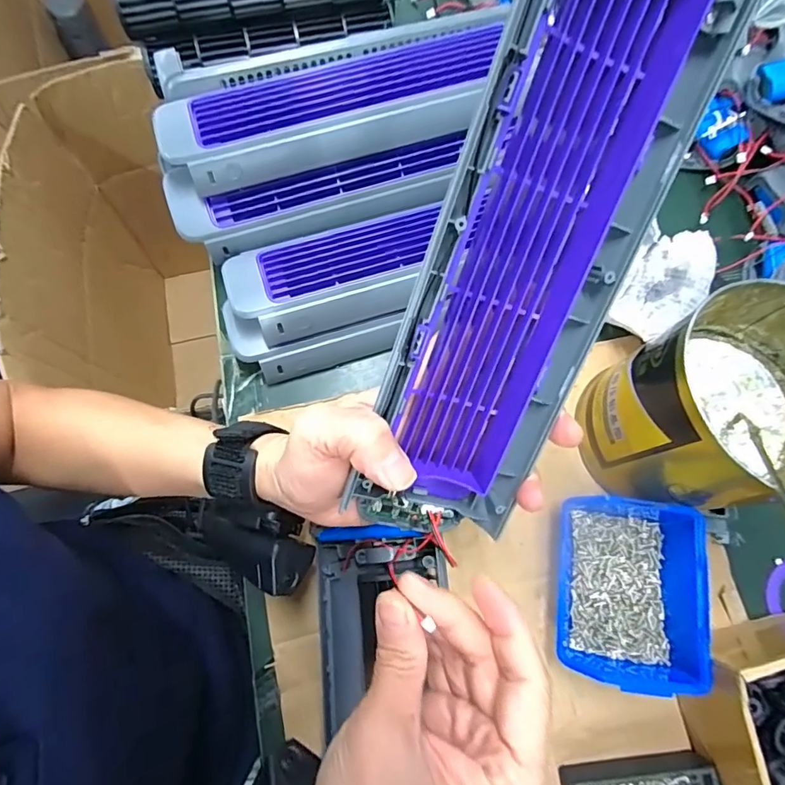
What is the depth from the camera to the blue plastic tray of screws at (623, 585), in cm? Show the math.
Edge pixels: (634, 500), (634, 694)
Physical size across the view ≈ 12.8 cm
Size in the image = 694 − 500 = 194 px
Focal length ≈ 480 px
Depth = focal length × physical size ÷ size in the image = 480 × 12.8 ÷ 194 = 31.7 cm
